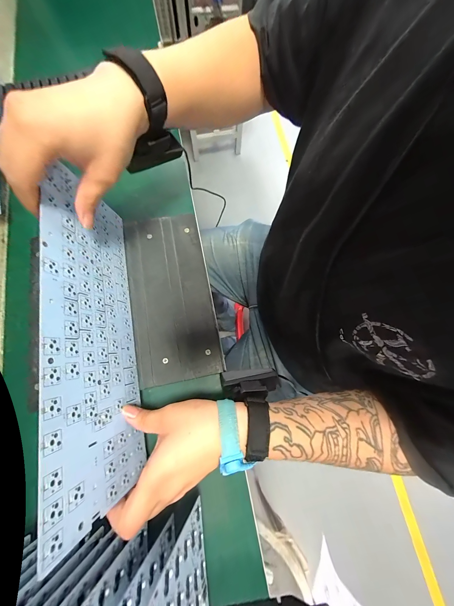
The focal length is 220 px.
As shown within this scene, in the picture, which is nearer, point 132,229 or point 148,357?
point 148,357

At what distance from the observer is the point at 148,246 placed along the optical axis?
331mm

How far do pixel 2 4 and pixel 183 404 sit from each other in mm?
967

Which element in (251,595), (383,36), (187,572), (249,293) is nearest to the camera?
(383,36)

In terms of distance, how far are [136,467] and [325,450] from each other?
207 mm

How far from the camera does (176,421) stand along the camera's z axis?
0.22 meters

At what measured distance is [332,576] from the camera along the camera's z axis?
0.32m

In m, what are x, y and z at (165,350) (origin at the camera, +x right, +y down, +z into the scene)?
(-0.085, 0.065, 0.298)

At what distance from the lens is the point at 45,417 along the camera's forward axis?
16.3 centimetres

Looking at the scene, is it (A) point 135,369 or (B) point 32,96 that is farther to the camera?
(A) point 135,369

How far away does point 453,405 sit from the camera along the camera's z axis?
16.8cm

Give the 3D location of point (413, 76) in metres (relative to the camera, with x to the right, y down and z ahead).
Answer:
(0.119, -0.144, 0.138)

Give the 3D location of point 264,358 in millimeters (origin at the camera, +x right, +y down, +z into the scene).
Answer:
(81, 122, 475)

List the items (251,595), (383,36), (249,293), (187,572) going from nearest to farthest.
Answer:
(383,36), (187,572), (251,595), (249,293)

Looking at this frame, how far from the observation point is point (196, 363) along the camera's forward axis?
0.29 metres

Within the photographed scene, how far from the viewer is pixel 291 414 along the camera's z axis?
23.7 centimetres

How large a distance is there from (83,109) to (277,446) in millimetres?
353

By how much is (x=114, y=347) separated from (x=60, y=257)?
0.361 ft

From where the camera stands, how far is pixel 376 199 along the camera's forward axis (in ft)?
0.55

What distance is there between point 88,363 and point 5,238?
1.003 ft

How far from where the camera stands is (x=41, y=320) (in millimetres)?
177

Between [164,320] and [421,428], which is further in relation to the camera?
[164,320]

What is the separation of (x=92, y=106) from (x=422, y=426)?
41.2cm
